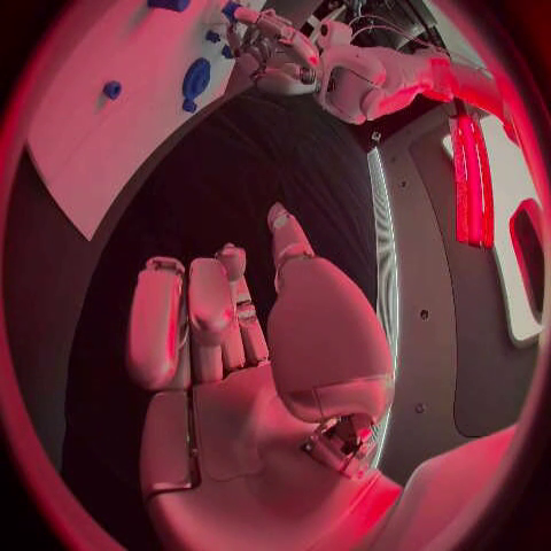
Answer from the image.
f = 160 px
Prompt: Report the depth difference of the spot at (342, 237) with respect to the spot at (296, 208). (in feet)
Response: 0.7

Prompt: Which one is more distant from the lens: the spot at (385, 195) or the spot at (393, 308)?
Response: spot at (385, 195)

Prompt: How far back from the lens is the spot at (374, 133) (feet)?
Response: 6.2

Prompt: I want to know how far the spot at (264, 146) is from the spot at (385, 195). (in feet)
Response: 6.0

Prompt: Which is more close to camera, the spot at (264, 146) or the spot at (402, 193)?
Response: spot at (264, 146)

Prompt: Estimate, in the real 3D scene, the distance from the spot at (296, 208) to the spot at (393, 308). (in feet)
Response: 4.0

